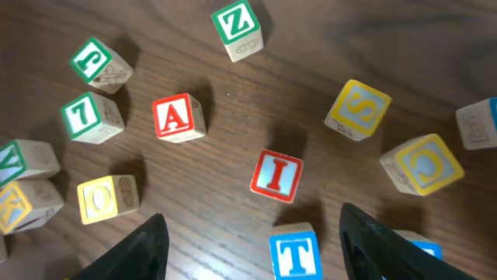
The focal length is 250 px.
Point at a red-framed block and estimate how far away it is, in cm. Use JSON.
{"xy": [278, 169], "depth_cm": 16.8}
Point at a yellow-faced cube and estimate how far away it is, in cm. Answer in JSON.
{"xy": [107, 194], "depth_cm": 18.4}
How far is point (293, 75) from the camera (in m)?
0.206
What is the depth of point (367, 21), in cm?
20.3
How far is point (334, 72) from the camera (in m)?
0.201
